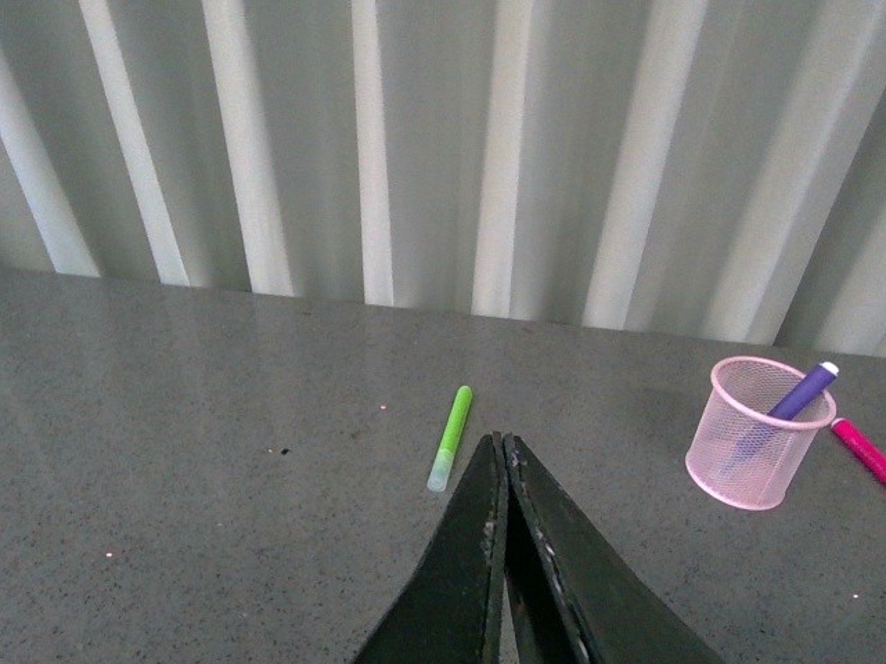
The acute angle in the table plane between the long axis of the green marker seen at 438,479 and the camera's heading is 12 degrees.
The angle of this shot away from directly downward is 60 degrees.
